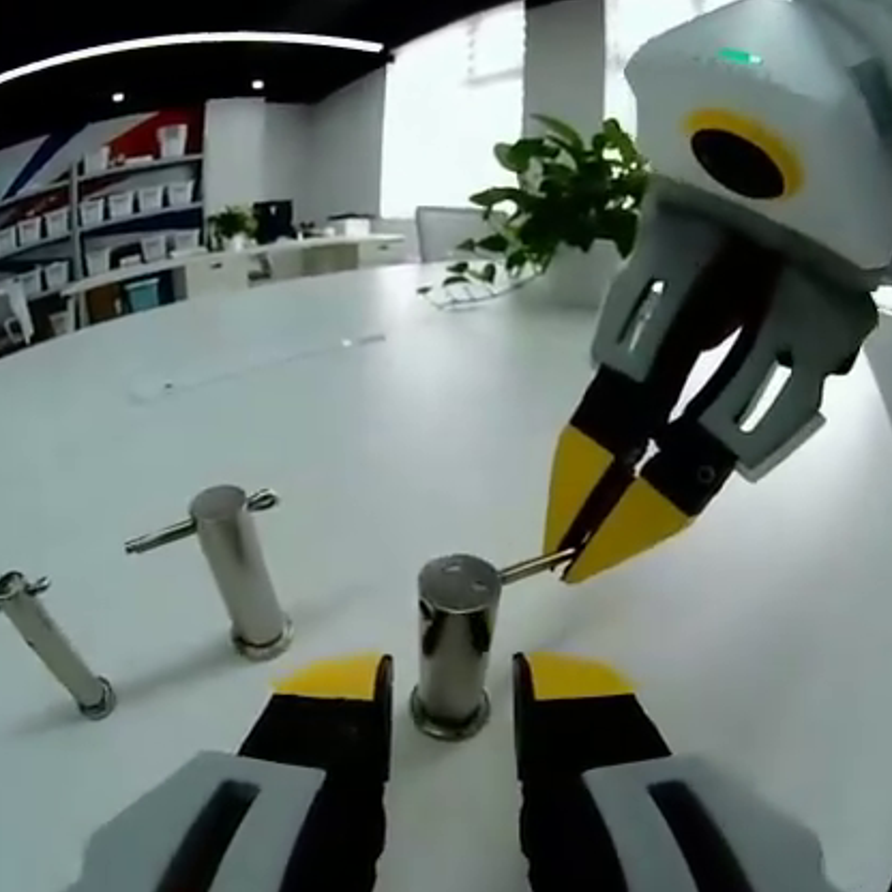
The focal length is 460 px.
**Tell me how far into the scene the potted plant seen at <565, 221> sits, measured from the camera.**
Approx. 64.4 centimetres

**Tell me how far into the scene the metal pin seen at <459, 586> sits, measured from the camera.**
Approx. 10.1 centimetres

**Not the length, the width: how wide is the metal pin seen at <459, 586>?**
Approx. 1.6 centimetres

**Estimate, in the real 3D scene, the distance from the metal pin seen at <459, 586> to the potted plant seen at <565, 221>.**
Approx. 70.6 centimetres

